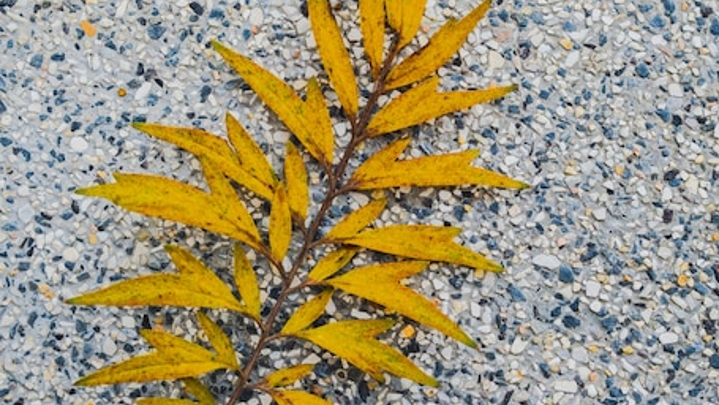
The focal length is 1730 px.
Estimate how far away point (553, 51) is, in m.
0.71
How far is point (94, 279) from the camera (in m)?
0.68
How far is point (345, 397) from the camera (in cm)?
67.3
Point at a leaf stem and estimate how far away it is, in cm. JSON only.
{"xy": [289, 277], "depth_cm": 66.6}
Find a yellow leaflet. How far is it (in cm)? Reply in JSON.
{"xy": [179, 204], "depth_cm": 65.4}
